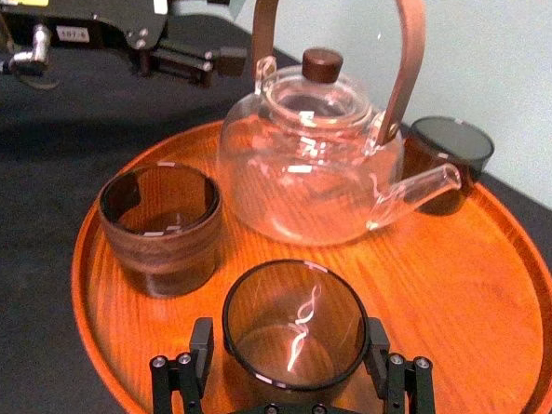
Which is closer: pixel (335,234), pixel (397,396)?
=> Pixel (397,396).
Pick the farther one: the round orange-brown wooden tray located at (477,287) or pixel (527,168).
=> Pixel (527,168).
